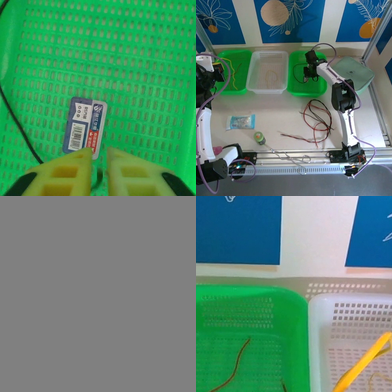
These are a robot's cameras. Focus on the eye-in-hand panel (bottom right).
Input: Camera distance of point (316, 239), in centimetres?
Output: Depth: 55.5 centimetres.
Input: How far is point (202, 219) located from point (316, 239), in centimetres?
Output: approx 19.6 centimetres
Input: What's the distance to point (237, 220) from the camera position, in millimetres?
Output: 527 millimetres.
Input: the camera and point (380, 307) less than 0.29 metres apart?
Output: no
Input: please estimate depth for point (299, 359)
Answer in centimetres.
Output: Roughly 49.5 centimetres.
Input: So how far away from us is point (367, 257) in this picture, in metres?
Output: It's roughly 0.584 metres from the lens.
